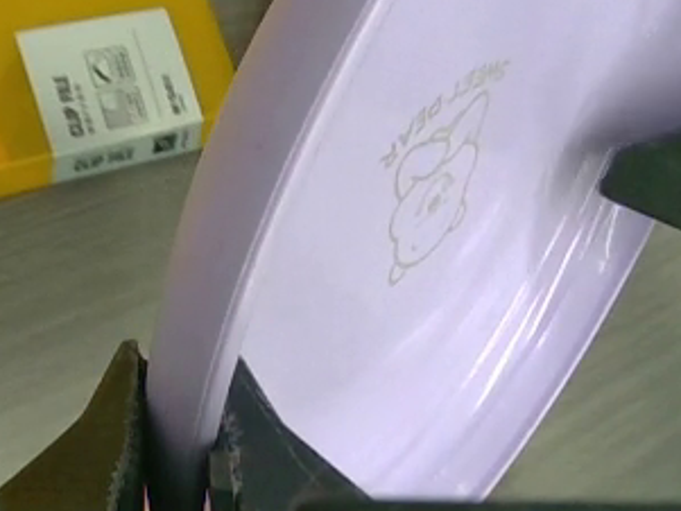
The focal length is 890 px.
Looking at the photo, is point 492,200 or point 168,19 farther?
point 168,19

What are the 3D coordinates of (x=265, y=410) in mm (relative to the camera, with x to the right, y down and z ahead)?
(-9, 19, 111)

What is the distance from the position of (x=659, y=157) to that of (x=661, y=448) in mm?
358

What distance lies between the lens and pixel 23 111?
0.343 m

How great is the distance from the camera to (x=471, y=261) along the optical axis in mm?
220

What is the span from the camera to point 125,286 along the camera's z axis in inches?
14.88

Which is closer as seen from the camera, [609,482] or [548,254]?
[548,254]

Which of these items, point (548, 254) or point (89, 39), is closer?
point (548, 254)

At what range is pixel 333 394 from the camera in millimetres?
190

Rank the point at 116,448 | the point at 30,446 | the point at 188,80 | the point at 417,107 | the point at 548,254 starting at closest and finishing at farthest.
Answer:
the point at 116,448 → the point at 417,107 → the point at 548,254 → the point at 30,446 → the point at 188,80

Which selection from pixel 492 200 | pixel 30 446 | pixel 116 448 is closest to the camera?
pixel 116 448

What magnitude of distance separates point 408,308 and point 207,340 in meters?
0.106

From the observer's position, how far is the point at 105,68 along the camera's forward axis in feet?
1.189

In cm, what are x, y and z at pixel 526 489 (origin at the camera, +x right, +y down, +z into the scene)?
(9.6, 12.3, 48.5)

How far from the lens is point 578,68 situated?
8.45 inches

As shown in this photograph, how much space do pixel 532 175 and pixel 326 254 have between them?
0.082 m

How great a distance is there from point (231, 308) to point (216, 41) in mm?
314

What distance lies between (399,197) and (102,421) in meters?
0.089

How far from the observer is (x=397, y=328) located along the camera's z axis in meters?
0.204

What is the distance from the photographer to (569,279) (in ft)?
0.831

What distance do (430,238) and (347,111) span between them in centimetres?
5.9

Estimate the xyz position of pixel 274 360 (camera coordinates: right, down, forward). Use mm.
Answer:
(-12, 19, 161)

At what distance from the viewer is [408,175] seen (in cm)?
17.5
